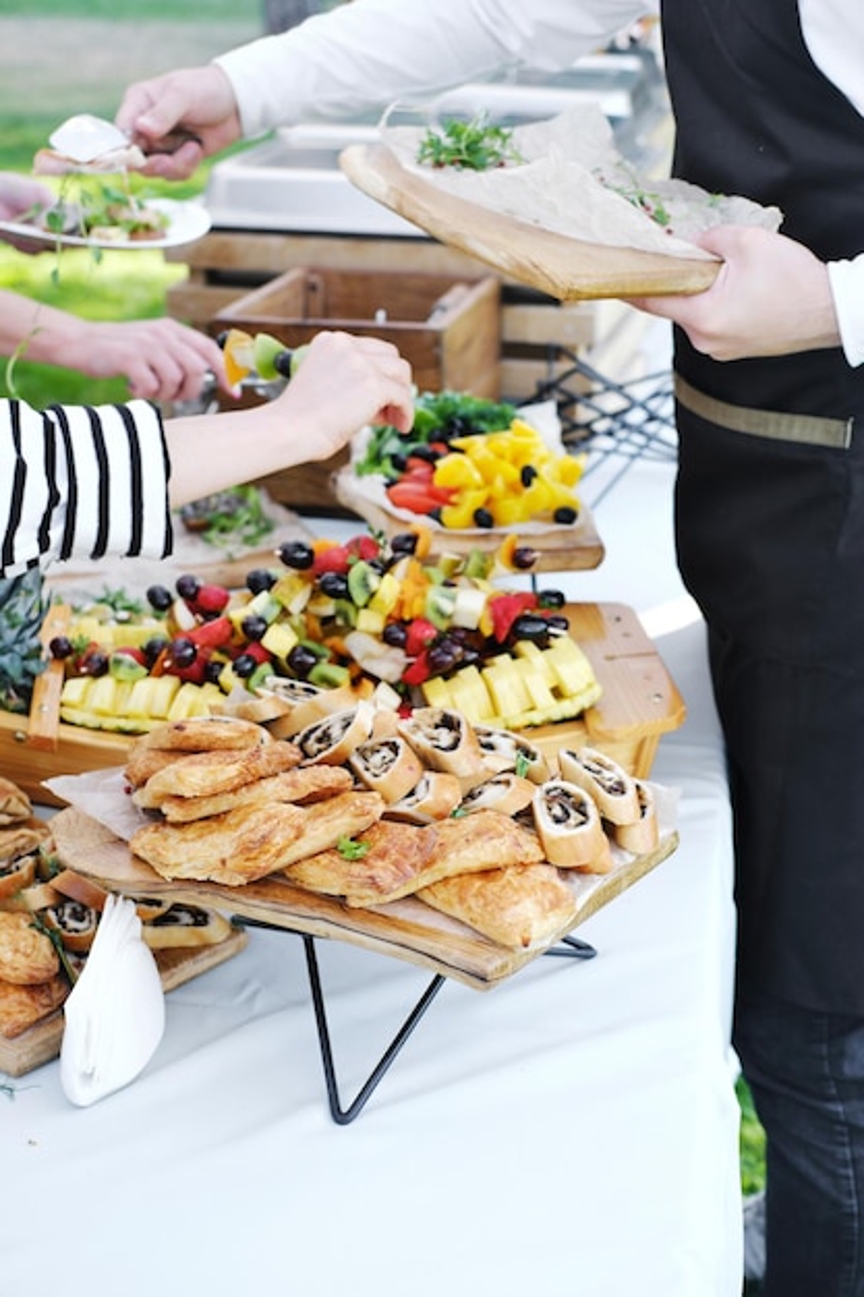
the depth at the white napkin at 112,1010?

I'd say 182 centimeters.

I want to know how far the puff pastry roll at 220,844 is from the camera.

Estimated at 181 centimeters.

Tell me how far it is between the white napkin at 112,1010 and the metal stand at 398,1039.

They're about 21 centimeters apart.

